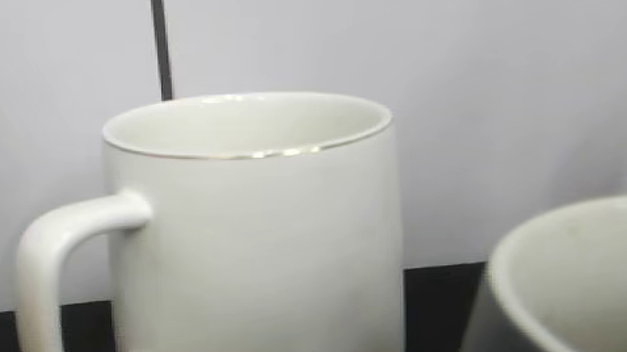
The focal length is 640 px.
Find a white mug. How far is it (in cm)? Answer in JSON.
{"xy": [257, 259], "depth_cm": 15.6}
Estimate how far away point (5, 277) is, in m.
0.268
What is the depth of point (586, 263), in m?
0.112
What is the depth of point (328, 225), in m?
0.159
